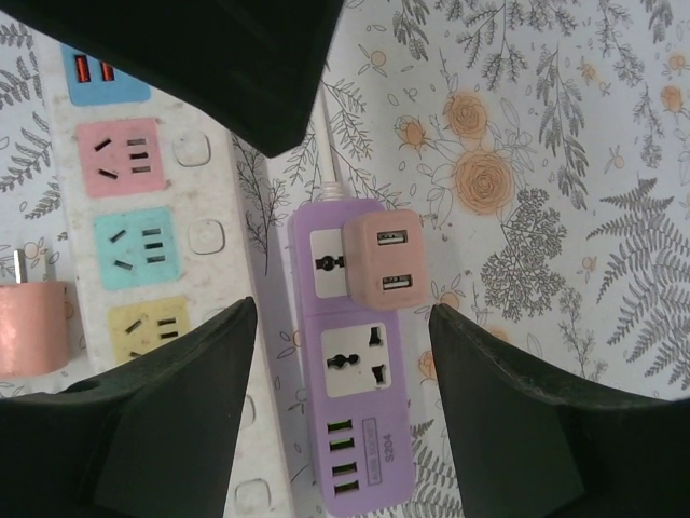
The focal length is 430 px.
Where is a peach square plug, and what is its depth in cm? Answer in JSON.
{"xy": [387, 259], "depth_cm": 17.0}
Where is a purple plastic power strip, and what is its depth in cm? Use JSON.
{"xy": [346, 408], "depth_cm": 21.2}
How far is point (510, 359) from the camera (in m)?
0.092
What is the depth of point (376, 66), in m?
0.252
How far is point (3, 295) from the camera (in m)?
0.183
